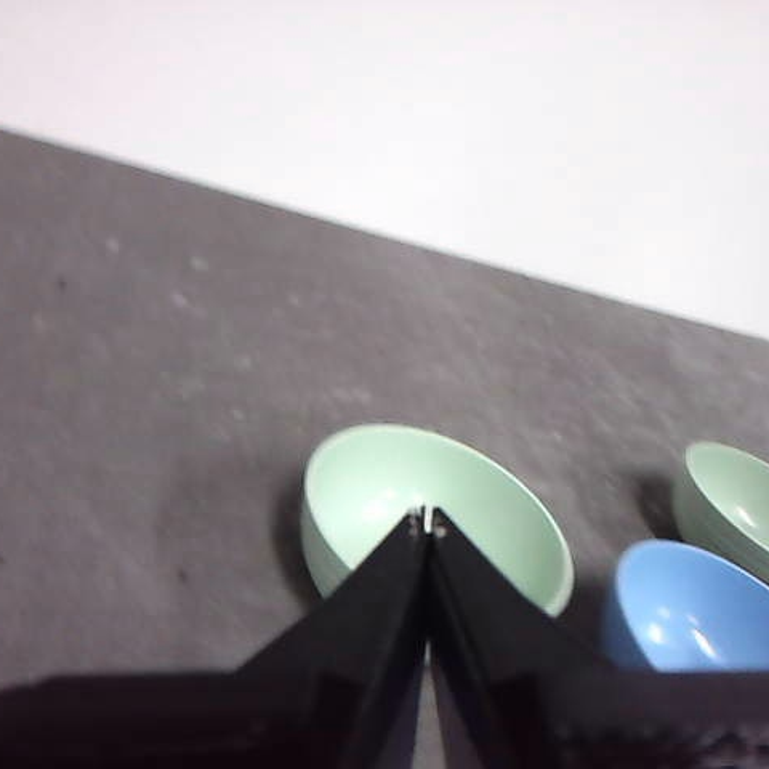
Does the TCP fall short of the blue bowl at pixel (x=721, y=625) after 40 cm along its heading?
nope
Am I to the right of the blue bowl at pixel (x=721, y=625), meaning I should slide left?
nope
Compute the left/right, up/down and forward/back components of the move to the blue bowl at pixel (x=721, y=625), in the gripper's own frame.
16.8 cm to the right, then 20.1 cm down, then 22.6 cm forward
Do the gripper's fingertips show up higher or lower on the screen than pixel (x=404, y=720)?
higher
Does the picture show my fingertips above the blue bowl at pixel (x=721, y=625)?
yep
